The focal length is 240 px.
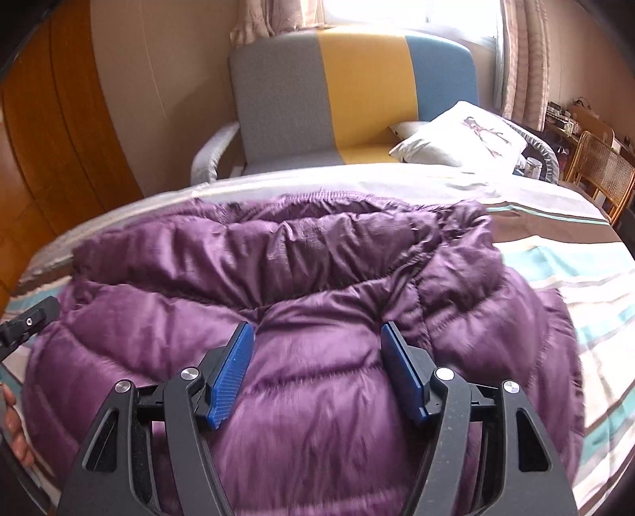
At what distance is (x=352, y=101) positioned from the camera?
79.6 centimetres

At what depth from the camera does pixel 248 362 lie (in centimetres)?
10.2

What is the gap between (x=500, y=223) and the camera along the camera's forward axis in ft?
0.739

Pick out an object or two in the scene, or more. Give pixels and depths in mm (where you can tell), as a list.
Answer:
- white pillow (464,139): 525 mm
- wicker chair (603,171)

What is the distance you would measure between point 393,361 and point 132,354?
13.3 centimetres

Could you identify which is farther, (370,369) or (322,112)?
(322,112)

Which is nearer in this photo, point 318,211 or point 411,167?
point 318,211

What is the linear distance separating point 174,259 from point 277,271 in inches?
2.94

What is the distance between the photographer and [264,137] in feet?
2.852

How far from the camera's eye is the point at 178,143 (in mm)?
1134

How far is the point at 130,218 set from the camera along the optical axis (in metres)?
0.323

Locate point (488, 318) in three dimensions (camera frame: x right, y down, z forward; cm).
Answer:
(8.2, 2.5, 9.5)

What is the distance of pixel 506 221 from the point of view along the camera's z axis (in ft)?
0.737

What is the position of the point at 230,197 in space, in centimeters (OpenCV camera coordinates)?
(-11.7, -9.2, 30.6)

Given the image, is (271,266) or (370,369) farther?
(271,266)

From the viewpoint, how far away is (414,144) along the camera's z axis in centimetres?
56.1

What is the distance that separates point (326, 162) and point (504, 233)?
696mm

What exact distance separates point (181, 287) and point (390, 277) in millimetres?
129
